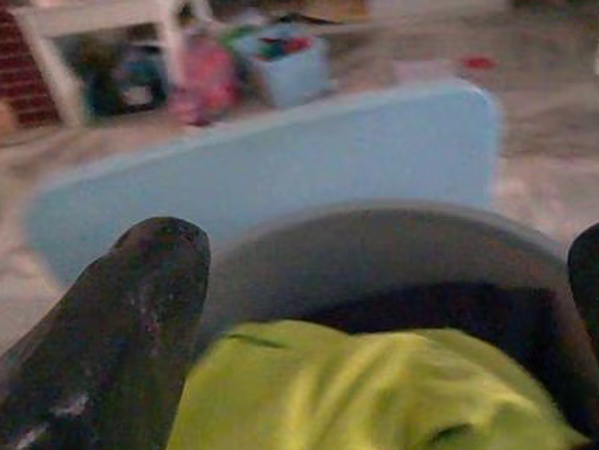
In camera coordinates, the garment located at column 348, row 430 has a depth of 0.260 m.
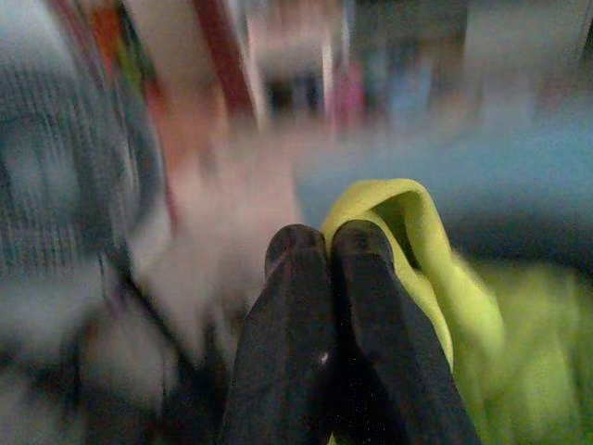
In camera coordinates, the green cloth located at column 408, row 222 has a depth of 0.104 m.
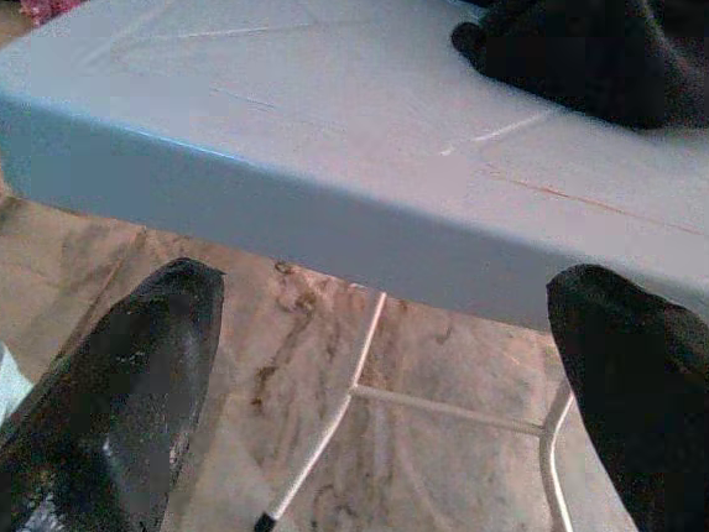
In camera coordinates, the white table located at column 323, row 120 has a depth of 0.190 m.
